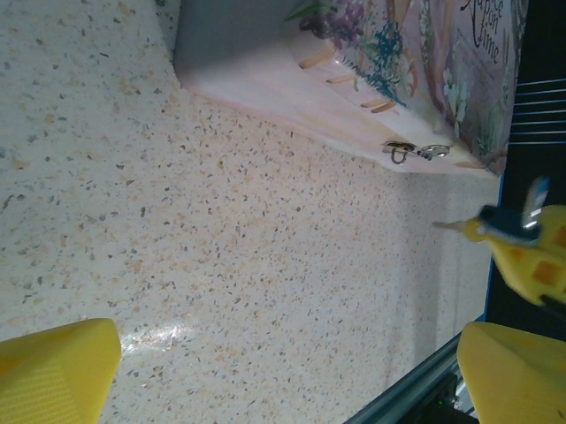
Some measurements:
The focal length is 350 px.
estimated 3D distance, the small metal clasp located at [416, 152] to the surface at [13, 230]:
19 cm
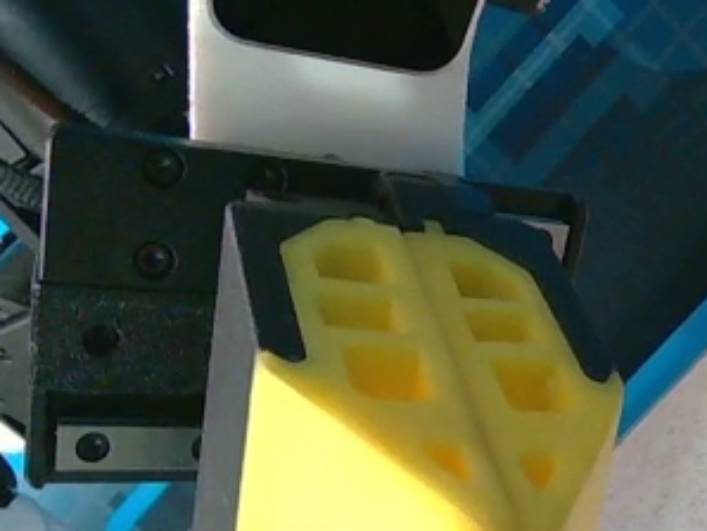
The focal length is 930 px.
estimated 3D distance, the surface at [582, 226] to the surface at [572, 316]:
6 cm
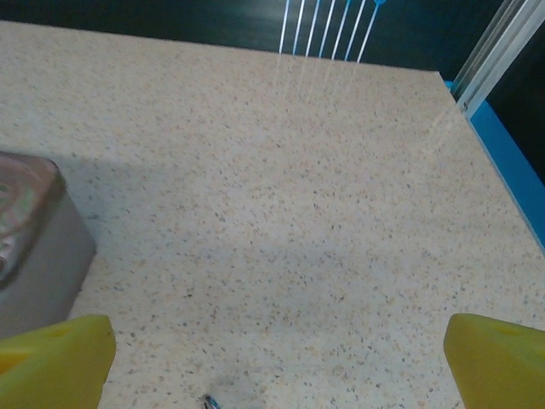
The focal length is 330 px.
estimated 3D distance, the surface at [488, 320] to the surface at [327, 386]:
16 cm
